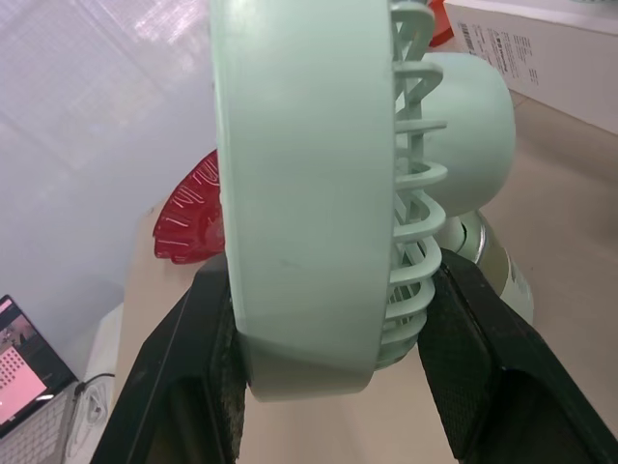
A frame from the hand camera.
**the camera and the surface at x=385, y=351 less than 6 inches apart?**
yes

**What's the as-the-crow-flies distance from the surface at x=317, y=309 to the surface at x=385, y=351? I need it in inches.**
0.8 inches

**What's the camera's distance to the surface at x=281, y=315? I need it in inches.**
2.5 inches

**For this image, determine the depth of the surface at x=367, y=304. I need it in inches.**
2.5 inches

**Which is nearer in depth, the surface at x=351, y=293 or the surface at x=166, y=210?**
the surface at x=351, y=293

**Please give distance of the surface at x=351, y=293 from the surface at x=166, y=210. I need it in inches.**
21.2 inches

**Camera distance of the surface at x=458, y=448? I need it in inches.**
2.7 inches

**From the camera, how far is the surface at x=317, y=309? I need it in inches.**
2.4 inches

